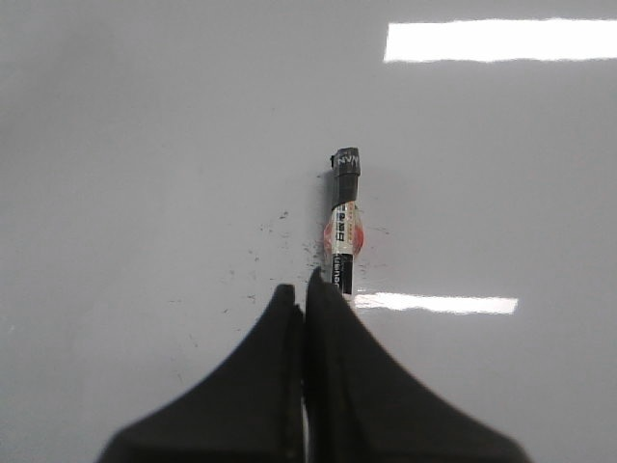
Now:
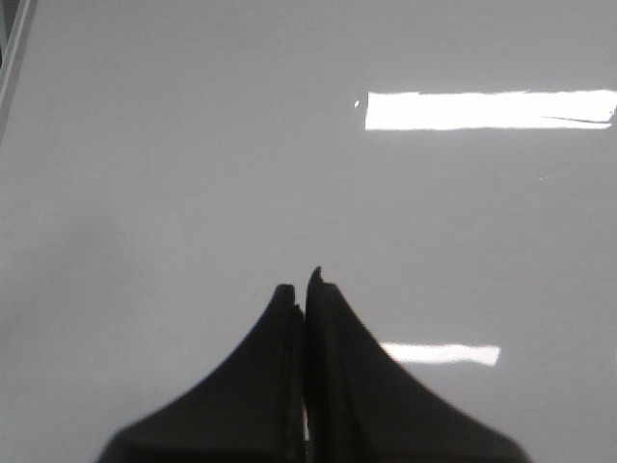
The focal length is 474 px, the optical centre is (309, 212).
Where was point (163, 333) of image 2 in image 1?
[167, 147]
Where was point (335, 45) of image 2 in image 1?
out of view
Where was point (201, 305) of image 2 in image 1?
[211, 118]
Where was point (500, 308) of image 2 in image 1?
[564, 119]
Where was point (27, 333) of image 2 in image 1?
[13, 146]
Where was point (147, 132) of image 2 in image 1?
out of view
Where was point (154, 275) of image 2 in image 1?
[156, 86]
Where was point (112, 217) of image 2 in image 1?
[107, 24]
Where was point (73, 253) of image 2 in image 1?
[64, 62]
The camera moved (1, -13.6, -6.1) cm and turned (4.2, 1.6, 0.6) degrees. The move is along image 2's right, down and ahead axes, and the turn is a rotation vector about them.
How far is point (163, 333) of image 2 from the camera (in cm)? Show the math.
In image 1: (167, 147)
Lens distortion: small
Without the rotation = (167, 147) rotated by (-4.2, -1.6, -0.6) degrees = (153, 183)
Parallax in y = 183 - 333 = -150 px
Pixels from centre = 183 - 212 = -29 px
Depth = (focal length × move down - pixels from centre × move ahead) / parallax = (474 × (-13.6) - (-29) × (-6.1)) / (-150) = (-6446.4 - 176.9) / (-150) = -6623.3 / (-150) = 44.2 cm
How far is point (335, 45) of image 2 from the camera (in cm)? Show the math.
In image 1: out of view, so can't triangulate
Depth by eye ≈ 53.7 cm
